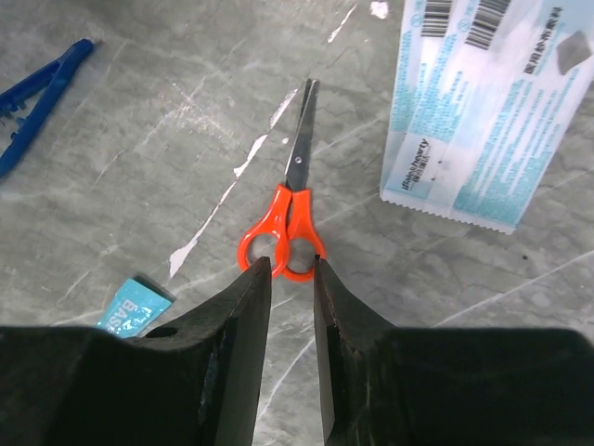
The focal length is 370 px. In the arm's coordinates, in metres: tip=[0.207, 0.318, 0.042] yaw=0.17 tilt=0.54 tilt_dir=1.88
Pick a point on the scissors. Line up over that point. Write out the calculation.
Scissors: pixel (275, 223)
Where the gripper would land: (296, 244)
Gap right in the picture ≈ -0.009 m
Gap up in the picture ≈ 0.011 m
Picture right, in the arm's axes = (cos(yaw), sin(yaw)) = (cos(0.17), sin(0.17)) = (0.986, 0.169)
Picture up, in the arm's axes = (-sin(yaw), cos(yaw)) = (-0.169, 0.986)
Move = gap right × picture right + gap up × picture up = -0.009 × (0.986, 0.169) + 0.011 × (-0.169, 0.986) = (-0.011, 0.009) m
Goal = tip + move = (0.207, 0.318) + (-0.011, 0.009) = (0.196, 0.327) m
Length of the move = √((-0.011)² + 0.009²) = 0.014 m
Lined up before moving (within 0.02 m)? 0.014 < 0.02, so yes
